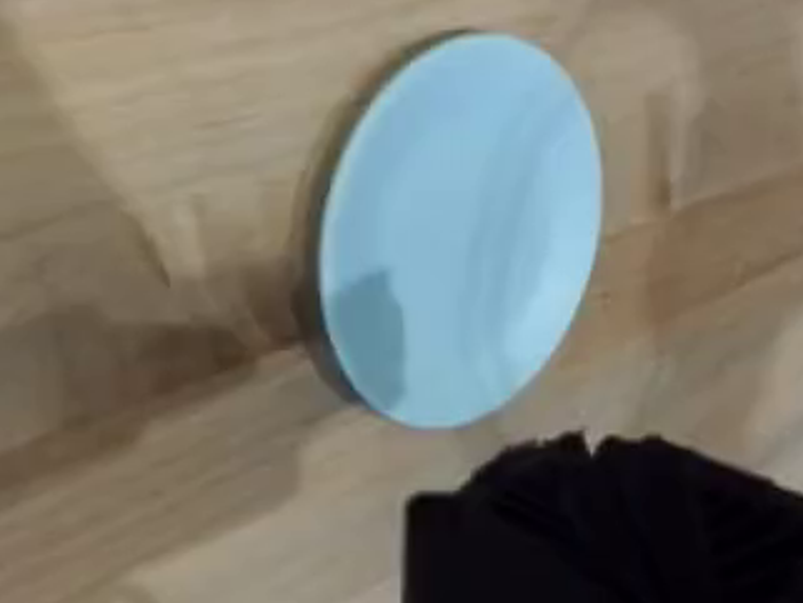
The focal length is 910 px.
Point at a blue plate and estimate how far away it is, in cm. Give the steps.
Location: (461, 226)
Opposite edges: (434, 430), (470, 31)
Span in pixels = √((470 - 434)² + (430 - 31)²) = 401 px
Actual span ≈ 11.5 cm
Depth = focal length · actual span / span in pixels = 910 · 11.5 / 401 = 26.1 cm
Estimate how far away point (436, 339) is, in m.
0.274
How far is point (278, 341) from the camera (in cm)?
24.2
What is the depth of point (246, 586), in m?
0.261
